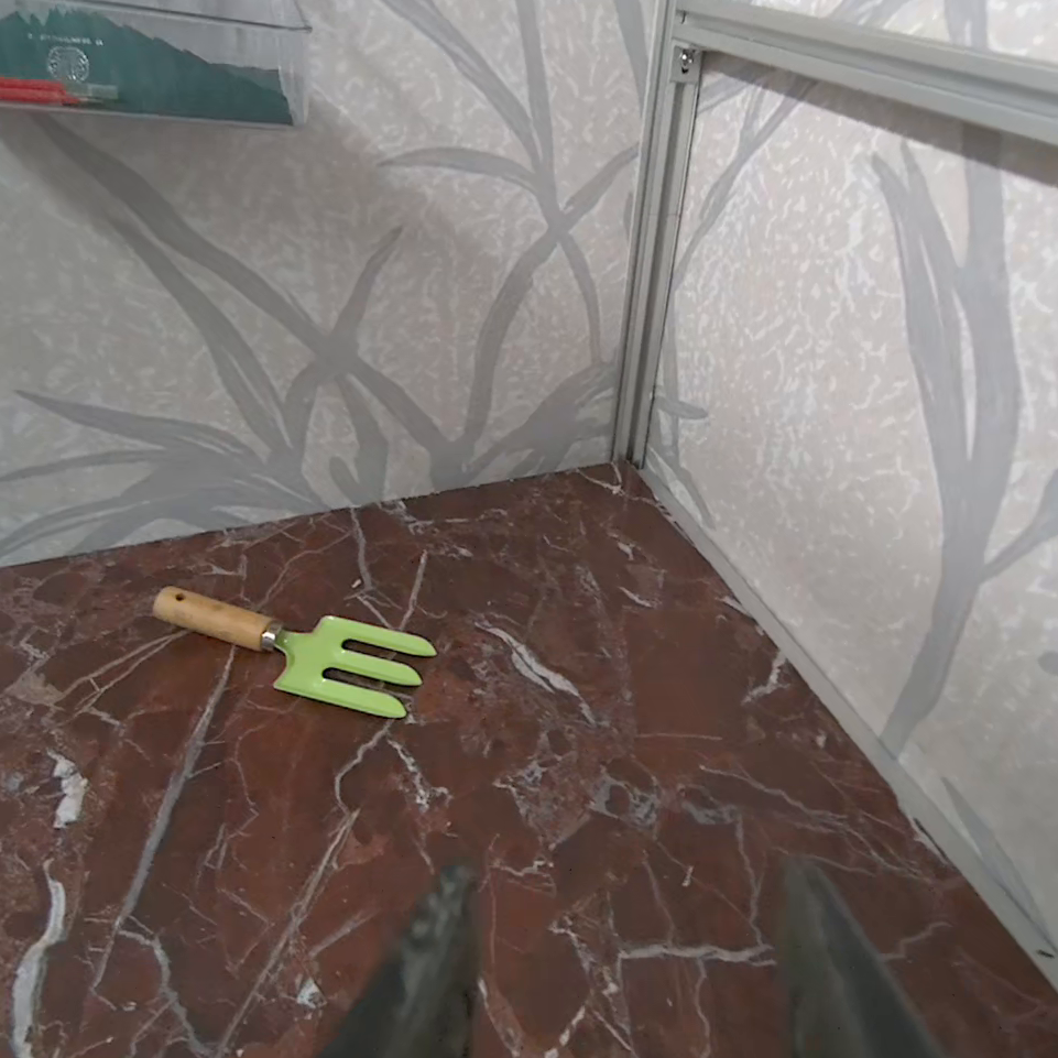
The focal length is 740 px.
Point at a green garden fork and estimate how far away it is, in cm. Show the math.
Pixel: (313, 650)
Endpoints: (154, 614), (420, 682)
Size in pixels = √((420 - 154)² + (682 - 614)²) = 275 px
Real size ≈ 18.9 cm
Distance = focal length · real size / size in pixels = 740 · 18.9 / 275 = 50.9 cm
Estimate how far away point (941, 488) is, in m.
0.475
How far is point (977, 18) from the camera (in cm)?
40.8
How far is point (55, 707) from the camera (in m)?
0.466
